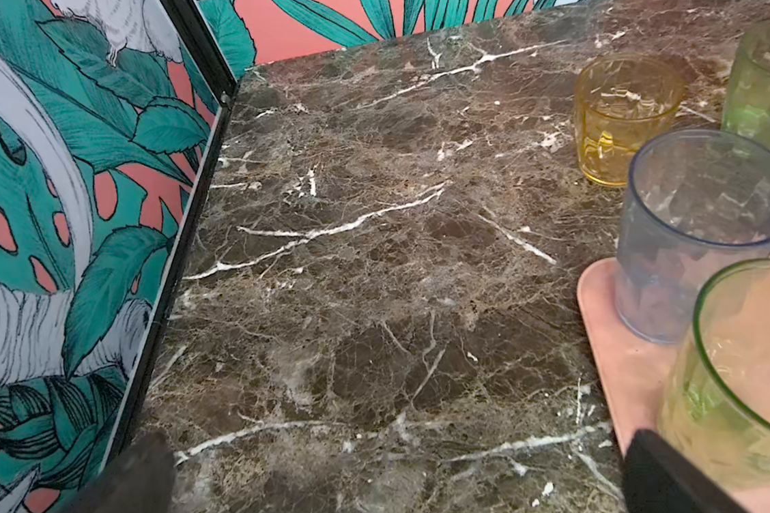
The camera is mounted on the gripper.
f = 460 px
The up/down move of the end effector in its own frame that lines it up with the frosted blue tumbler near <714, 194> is 0.04m down.
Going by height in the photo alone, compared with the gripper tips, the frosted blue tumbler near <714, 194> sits higher.
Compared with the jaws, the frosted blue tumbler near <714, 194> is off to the right.
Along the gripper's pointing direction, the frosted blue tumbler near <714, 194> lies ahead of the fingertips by 0.20m.
